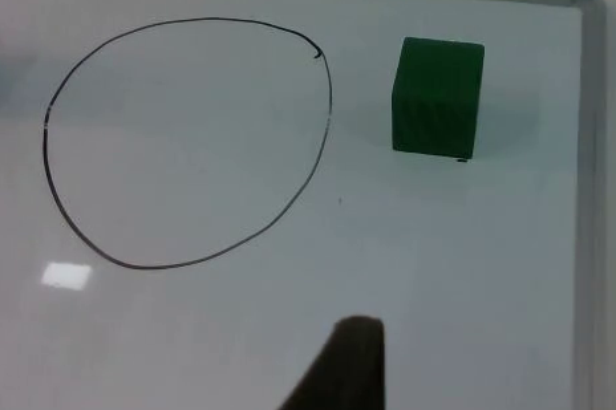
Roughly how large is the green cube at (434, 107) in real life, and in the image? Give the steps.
Real size: about 6.8 cm
Endpoints: (430, 154), (441, 40)
Apparent size = sqrt((441 - 430)^2 + (154 - 40)^2) = 115 px
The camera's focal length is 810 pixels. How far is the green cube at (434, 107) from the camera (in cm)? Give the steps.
Depth = focal length * real size / apparent size = 810 * 6.8 / 115 = 47.9 cm
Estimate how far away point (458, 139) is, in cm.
47.1
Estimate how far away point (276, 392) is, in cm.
39.1
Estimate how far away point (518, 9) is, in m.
0.58
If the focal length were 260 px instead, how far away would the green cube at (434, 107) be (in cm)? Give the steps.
Depth = focal length * real size / apparent size = 260 * 6.8 / 115 = 15.4 cm
